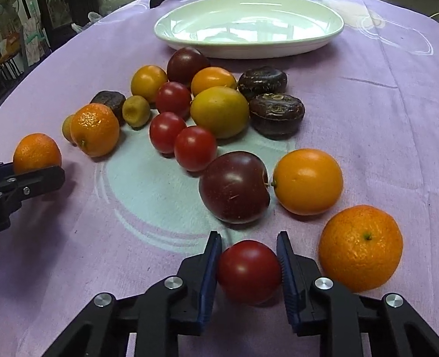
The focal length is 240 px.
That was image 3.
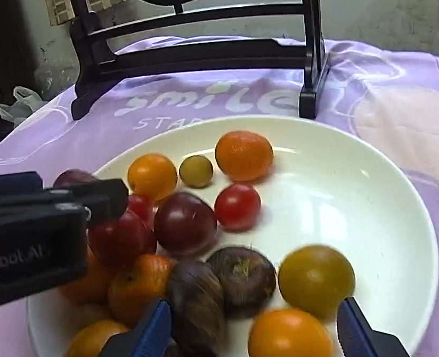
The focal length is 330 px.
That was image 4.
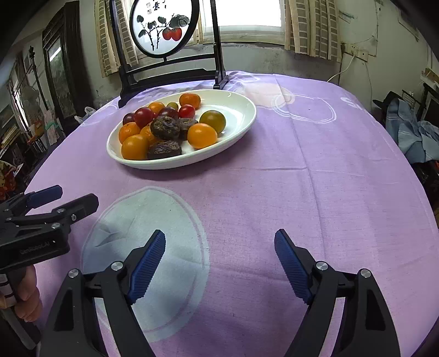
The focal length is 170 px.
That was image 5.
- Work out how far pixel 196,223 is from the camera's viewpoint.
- 161 mm
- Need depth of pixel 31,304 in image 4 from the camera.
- 166 mm
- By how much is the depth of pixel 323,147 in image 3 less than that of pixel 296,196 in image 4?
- 74 mm
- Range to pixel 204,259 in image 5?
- 137 mm
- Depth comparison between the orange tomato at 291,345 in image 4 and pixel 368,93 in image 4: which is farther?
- pixel 368,93 in image 4
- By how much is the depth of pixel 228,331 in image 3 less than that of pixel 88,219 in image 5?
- 69 mm
